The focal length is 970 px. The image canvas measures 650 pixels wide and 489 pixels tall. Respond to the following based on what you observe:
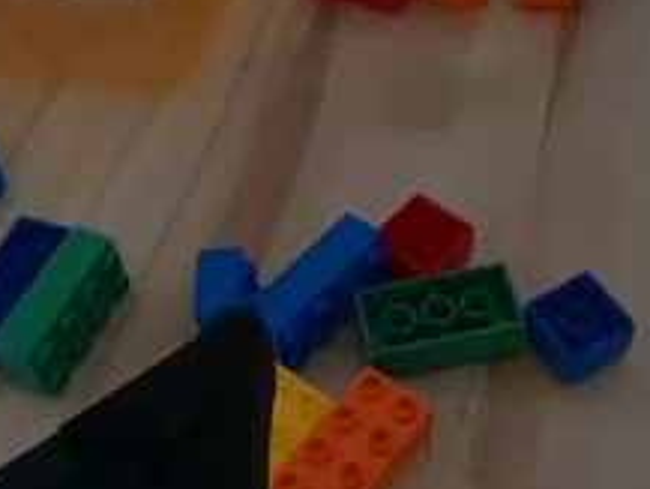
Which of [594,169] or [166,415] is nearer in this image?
[166,415]

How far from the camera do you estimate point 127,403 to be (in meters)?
0.082

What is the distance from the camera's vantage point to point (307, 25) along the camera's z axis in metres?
0.541

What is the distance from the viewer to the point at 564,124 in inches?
18.80

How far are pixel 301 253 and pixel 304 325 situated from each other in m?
0.062

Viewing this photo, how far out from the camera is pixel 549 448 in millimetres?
374

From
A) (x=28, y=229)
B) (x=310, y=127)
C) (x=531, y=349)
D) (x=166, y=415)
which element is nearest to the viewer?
(x=166, y=415)

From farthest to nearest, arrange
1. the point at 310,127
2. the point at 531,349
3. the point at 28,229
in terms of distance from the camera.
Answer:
the point at 310,127 → the point at 28,229 → the point at 531,349

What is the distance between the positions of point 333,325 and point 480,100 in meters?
0.158

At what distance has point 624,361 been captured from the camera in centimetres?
39.4

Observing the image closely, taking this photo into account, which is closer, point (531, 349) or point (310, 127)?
point (531, 349)

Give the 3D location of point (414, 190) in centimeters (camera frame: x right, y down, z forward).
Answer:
(4.3, -2.6, 46.0)

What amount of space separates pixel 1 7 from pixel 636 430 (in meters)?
0.369

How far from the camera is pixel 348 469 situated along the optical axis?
356 mm

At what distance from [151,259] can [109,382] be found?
0.064 m

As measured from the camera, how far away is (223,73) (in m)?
0.523

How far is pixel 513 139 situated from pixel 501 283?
0.104 m

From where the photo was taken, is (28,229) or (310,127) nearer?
(28,229)

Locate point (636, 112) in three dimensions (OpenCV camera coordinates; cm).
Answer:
(15.8, -6.7, 47.7)

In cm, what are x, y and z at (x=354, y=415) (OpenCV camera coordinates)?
(1.2, 6.3, 36.6)

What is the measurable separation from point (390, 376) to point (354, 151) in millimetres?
131

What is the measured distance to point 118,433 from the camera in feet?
0.251

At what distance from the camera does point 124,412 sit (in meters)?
0.081
